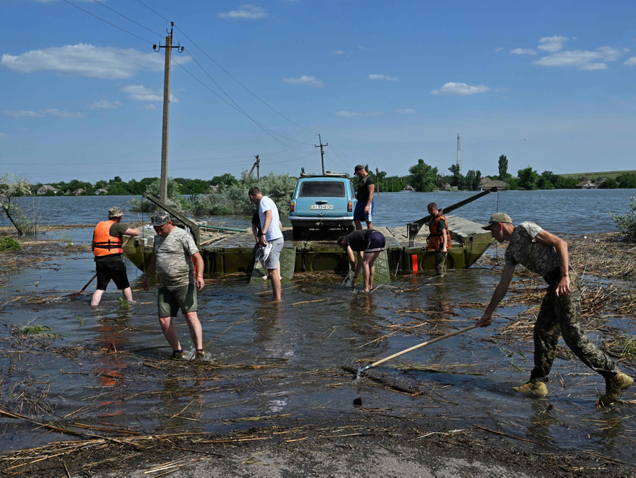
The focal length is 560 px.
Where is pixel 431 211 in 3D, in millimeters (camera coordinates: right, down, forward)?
(2566, -632, 12667)

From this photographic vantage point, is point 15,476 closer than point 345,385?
Yes

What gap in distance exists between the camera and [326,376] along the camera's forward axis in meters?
6.13

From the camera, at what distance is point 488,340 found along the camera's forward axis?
7.63 metres

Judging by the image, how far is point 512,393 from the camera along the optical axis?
5.55 metres

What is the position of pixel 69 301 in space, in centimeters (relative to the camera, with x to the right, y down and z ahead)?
(-480, 120, 1091)

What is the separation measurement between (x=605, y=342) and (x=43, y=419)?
6.62m

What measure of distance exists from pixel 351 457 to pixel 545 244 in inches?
104

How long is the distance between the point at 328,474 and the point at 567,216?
42947 millimetres

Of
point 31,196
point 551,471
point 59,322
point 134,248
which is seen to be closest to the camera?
point 551,471

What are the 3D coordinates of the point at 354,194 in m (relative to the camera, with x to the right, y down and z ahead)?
(1.16, -1.41, 17.84)

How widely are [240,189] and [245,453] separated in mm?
46471

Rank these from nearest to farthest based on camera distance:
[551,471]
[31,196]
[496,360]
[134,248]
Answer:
[551,471]
[496,360]
[134,248]
[31,196]

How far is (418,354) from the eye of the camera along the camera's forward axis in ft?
23.1

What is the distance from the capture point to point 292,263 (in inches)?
513

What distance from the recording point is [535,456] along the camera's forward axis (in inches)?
162

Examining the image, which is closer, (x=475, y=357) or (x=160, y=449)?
(x=160, y=449)

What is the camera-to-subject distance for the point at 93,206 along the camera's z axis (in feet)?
259

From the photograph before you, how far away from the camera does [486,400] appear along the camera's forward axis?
17.6ft

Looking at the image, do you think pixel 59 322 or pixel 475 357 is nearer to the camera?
pixel 475 357

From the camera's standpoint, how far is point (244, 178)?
5545 cm

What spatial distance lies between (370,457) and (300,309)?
228 inches

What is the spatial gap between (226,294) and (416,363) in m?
5.85
